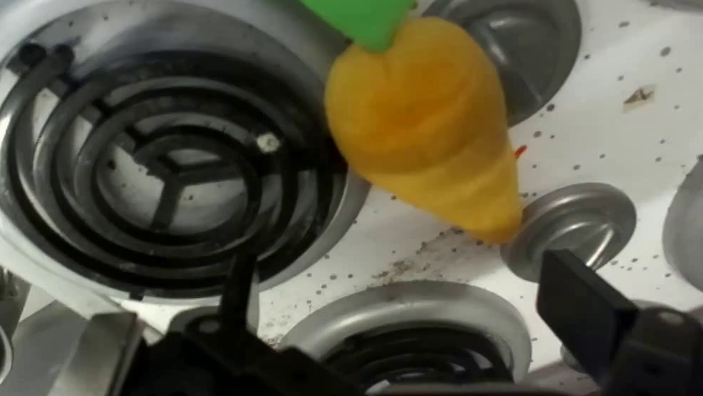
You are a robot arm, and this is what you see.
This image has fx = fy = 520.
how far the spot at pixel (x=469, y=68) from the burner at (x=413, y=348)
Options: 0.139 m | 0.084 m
0.139 m

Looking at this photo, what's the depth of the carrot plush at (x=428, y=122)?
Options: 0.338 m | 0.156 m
0.156 m

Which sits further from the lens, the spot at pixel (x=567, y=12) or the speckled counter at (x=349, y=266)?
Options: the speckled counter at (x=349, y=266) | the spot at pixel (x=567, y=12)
the speckled counter at (x=349, y=266)

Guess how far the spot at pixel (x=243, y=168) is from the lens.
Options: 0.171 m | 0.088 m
0.171 m

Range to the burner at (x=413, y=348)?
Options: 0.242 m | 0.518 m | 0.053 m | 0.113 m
0.242 m

